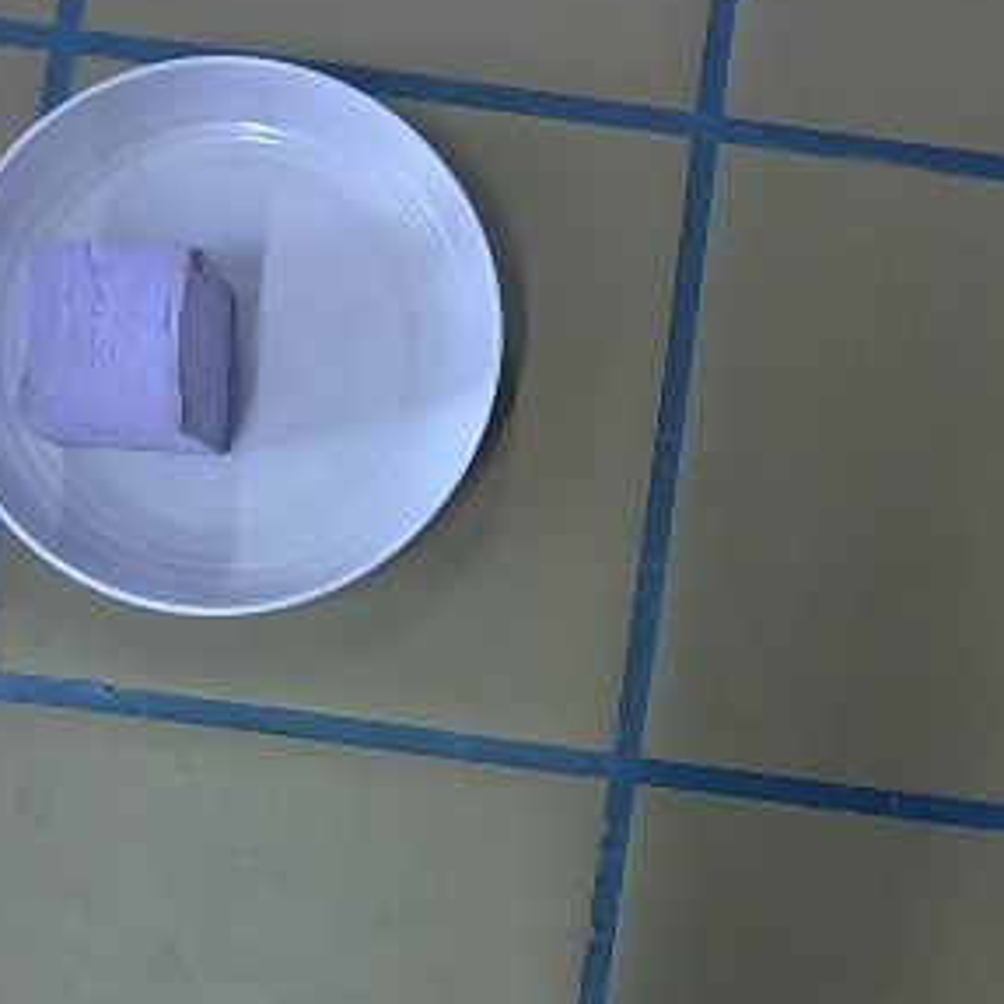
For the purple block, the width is 7.3 cm.
